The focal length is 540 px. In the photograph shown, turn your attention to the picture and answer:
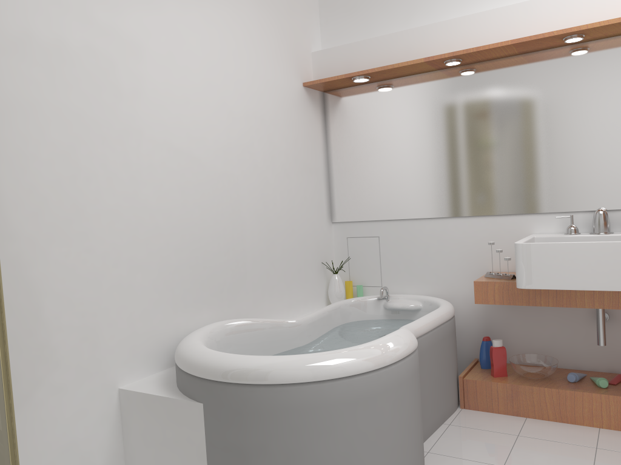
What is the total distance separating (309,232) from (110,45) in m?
1.68

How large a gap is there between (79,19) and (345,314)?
6.94 feet

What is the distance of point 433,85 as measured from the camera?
325 cm

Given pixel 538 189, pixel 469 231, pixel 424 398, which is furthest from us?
pixel 469 231

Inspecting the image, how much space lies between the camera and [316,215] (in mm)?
3516

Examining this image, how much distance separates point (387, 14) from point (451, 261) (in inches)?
62.7

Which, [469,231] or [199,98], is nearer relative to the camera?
[199,98]

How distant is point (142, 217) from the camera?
228 cm

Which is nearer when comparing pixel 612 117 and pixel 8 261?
pixel 8 261

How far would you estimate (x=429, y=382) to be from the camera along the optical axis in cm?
263

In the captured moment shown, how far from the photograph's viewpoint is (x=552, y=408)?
8.88 ft

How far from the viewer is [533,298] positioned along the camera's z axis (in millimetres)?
2714

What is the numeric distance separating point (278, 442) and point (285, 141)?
189 cm

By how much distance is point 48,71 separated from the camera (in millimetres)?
1935

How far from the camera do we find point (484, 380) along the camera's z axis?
2.88 meters

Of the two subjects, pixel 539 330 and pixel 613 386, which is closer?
pixel 613 386

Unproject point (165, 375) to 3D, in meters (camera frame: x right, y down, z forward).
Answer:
(-0.62, 0.61, 2.29)

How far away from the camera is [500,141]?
3.07 metres

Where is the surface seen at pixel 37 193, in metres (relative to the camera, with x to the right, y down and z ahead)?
(-0.96, -0.14, 1.88)

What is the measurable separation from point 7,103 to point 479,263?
253 cm

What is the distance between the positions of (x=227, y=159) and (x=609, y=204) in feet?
6.59

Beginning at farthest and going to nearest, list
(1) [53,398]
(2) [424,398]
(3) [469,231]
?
(3) [469,231]
(2) [424,398]
(1) [53,398]

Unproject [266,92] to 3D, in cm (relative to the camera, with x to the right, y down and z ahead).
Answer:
(-25, -80, 308)
